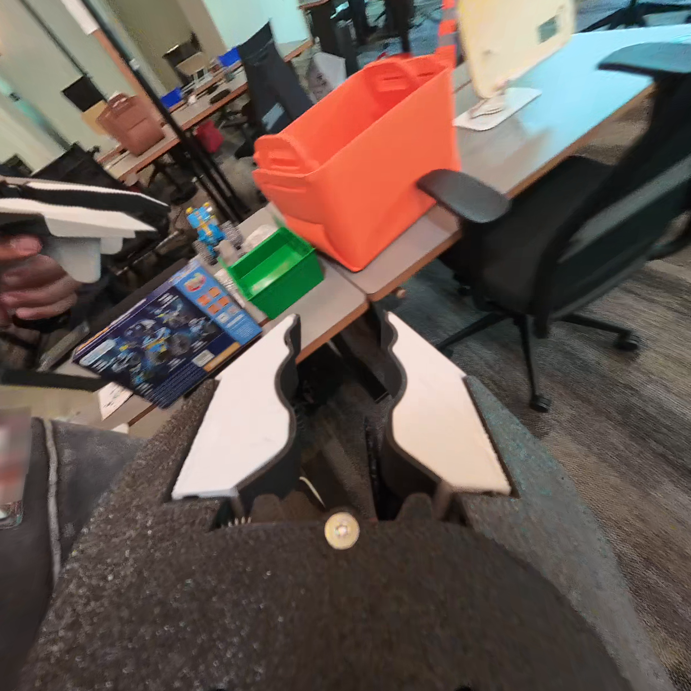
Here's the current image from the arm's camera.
<question>Taking 10 cm as the threshold, is pixel (244, 442) beyond it from the camera? Return JSON.</question>
<answer>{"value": false}</answer>
<question>Which sits closer to the camera, pixel (628, 95) or pixel (41, 556), in this frame? Return JSON.</question>
<answer>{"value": "pixel (41, 556)"}</answer>
<question>For the log: distance between pixel (681, 500) and pixel (475, 478)? Use cm. Return JSON.</question>
<answer>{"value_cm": 125.2}</answer>
<question>I want to know how far pixel (628, 95) is from pixel (41, 556). Use cm. Return JSON.</question>
<answer>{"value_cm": 136.4}</answer>
<question>Pixel (451, 147): more than 100 cm from the lens or not? Return JSON.</question>
<answer>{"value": false}</answer>
<question>dist pixel (244, 442) to pixel (451, 147)? Use cm. Return JSON.</question>
<answer>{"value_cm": 86.0}</answer>
